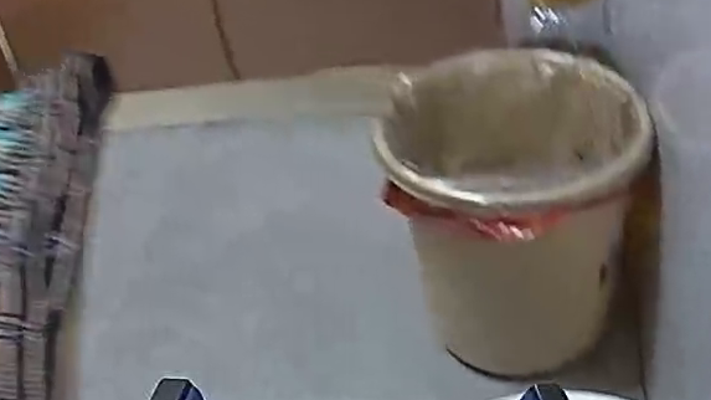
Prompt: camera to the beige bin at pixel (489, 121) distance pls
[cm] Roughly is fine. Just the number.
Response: 87

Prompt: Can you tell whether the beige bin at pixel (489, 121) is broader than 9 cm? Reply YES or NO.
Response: YES.

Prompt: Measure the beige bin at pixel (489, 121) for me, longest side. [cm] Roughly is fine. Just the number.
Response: 35

